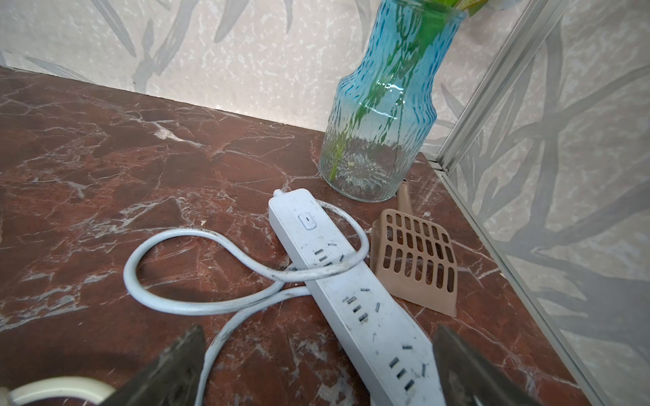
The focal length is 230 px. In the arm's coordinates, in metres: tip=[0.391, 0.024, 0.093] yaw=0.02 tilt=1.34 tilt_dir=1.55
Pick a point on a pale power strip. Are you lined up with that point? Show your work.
Pale power strip: pixel (387, 344)
Going straight down, the gripper lands at: (293, 393)
Gap right in the image ≈ 0.057 m
Gap up in the image ≈ 0.021 m
Image right, in the arm's axes = (cos(yaw), sin(yaw)) = (cos(0.02), sin(0.02)) = (1.000, 0.020)
Image up, in the arm's axes = (-sin(yaw), cos(yaw)) = (-0.020, 1.000)
Move = gap right × image right + gap up × image up = 0.057 × (1.000, 0.020) + 0.021 × (-0.020, 1.000) = (0.057, 0.022) m
New position = tip + move = (0.391, 0.024) + (0.057, 0.022) = (0.448, 0.046) m
Length of the move = √(0.057² + 0.022²) = 0.061 m
Lined up (within 0.02 m)? 0.061 ≥ 0.02, so no
